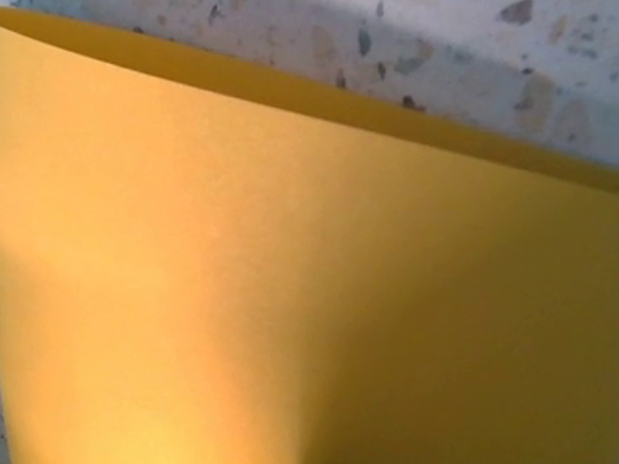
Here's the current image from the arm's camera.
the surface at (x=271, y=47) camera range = 7.9 cm
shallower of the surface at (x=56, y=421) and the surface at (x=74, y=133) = The surface at (x=74, y=133)
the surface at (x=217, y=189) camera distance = 8.0 cm
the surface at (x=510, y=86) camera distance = 6.5 cm
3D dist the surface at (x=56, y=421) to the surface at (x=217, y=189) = 6.1 cm
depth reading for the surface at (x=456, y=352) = 7.1 cm
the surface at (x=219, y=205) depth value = 8.1 cm
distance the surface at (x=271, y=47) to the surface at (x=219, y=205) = 2.0 cm
